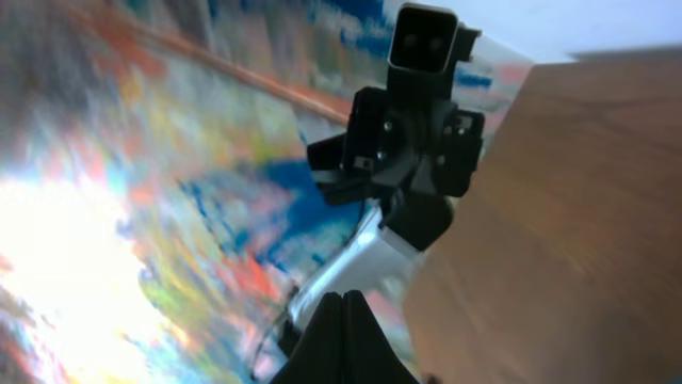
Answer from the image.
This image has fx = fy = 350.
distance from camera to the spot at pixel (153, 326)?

61.1 in

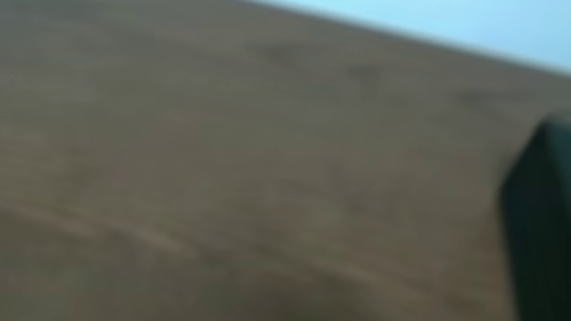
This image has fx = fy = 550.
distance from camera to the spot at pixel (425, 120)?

19.4 in

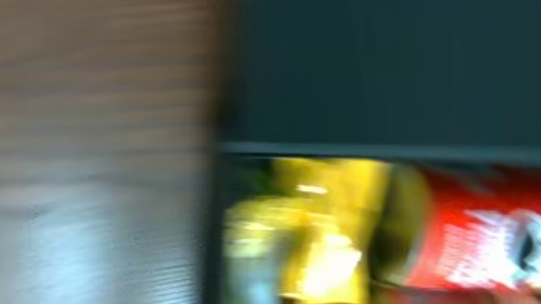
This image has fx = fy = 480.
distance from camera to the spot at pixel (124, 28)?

9.4 in

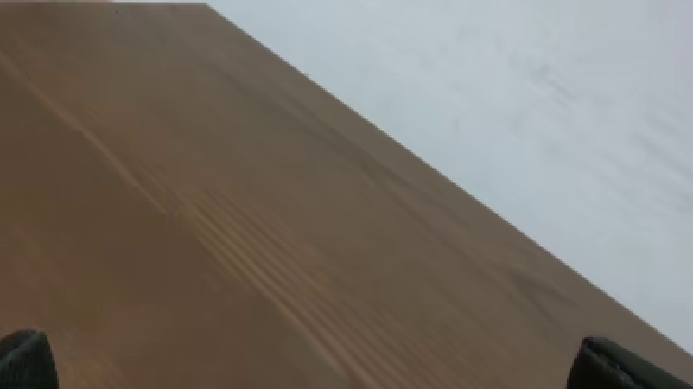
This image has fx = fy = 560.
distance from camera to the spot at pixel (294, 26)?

28.9 in

